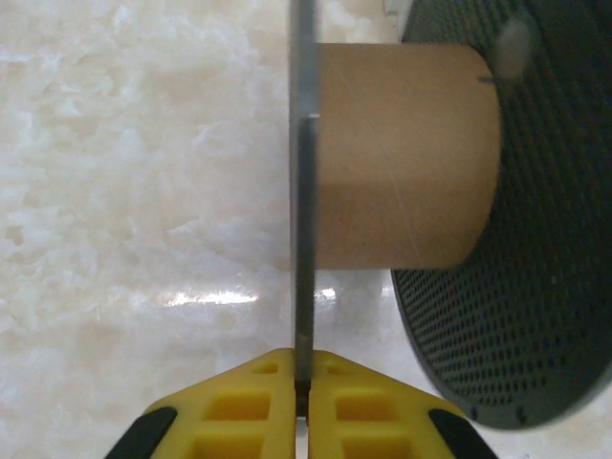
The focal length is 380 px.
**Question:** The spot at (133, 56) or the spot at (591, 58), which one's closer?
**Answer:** The spot at (591, 58).

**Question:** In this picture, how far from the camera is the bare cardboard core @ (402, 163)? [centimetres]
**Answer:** 11.1 centimeters.

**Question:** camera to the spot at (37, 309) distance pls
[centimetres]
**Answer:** 23.6 centimeters.

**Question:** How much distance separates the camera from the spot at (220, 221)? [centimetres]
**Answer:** 25.0 centimeters.

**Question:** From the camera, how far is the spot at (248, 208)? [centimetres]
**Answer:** 25.3 centimeters.

